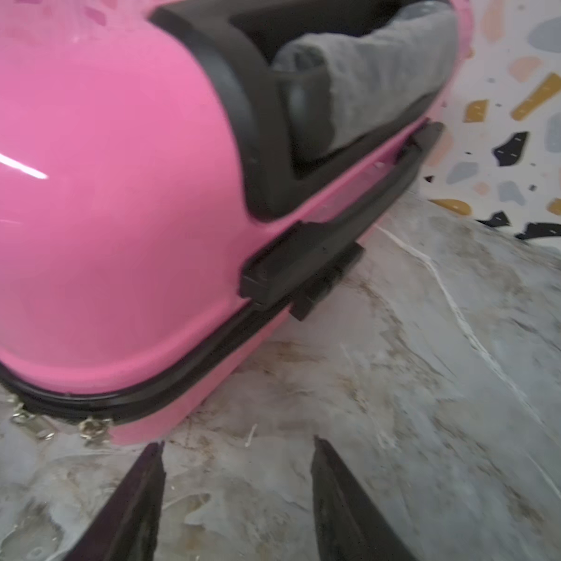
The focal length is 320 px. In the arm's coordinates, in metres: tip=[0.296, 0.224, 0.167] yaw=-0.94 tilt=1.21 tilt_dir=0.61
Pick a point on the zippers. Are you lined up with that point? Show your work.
Zippers: pixel (68, 405)
Spot straight below the gripper: (222, 529)
Error right in the picture ≈ -0.072 m
Error up in the picture ≈ 0.027 m
Picture right, in the arm's axes = (cos(yaw), sin(yaw)) = (cos(-0.94), sin(-0.94)) = (0.590, -0.808)
Picture up, in the arm's axes = (-sin(yaw), cos(yaw)) = (0.808, 0.590)
Move = error right × picture right + error up × picture up = -0.072 × (0.590, -0.808) + 0.027 × (0.808, 0.590) = (-0.021, 0.074) m
Target = tip + move = (0.296, 0.224) + (-0.021, 0.074) = (0.275, 0.298) m
Length of the move = √((-0.021)² + 0.074²) = 0.077 m
Lined up (within 0.02 m)? 0.077 ≥ 0.02, so no
